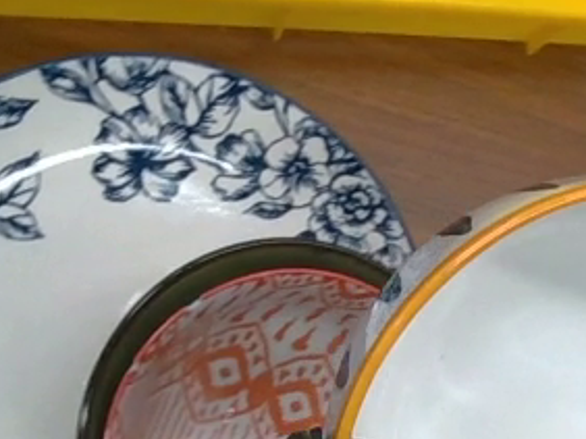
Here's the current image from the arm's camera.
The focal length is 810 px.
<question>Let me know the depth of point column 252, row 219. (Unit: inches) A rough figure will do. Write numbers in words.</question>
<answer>thirteen inches</answer>
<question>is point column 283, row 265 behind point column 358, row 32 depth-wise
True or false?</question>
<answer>false</answer>
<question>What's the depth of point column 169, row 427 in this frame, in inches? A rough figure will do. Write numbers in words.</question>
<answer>eleven inches</answer>
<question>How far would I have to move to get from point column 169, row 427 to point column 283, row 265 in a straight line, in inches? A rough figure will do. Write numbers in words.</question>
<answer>three inches</answer>
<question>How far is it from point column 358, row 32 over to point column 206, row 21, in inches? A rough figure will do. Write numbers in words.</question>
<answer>three inches</answer>
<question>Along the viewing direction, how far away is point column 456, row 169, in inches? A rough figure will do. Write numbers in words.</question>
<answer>fifteen inches</answer>
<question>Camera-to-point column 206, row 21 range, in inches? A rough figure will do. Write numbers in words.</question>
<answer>fifteen inches</answer>
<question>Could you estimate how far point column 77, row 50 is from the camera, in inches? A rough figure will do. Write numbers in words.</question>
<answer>fourteen inches</answer>
